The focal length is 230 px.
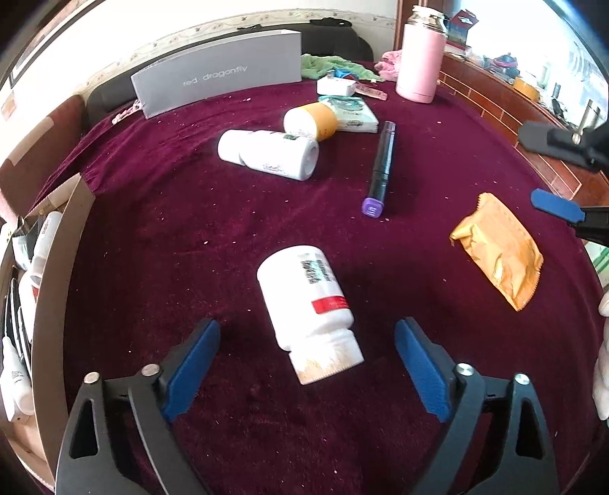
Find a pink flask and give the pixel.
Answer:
[421, 57]

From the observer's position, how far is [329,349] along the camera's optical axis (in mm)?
84

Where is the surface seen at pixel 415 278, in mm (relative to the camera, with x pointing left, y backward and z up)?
(-65, -127, -12)

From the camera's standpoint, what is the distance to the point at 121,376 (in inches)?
3.69

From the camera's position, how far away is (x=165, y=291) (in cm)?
12.5

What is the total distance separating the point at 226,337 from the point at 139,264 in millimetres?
88

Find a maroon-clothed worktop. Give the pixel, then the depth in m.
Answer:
[152,236], 0.148 m

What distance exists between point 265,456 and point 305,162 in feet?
0.589

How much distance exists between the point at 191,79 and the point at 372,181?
34.3 centimetres

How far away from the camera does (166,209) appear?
0.531 feet

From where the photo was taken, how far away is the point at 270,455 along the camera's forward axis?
0.079 m

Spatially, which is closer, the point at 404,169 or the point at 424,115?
the point at 404,169

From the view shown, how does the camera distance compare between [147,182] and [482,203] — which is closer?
[482,203]

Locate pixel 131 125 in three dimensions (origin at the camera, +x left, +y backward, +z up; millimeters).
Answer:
(318, -284, 241)

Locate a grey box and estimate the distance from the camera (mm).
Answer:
[217, 82], 279 mm

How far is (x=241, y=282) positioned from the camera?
0.420 feet

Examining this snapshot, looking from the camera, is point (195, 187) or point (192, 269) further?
point (195, 187)

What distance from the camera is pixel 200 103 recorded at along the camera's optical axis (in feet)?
0.943

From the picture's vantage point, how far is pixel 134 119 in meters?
0.300

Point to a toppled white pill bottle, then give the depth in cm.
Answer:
(308, 308), 8.8 cm

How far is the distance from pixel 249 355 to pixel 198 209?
112 mm
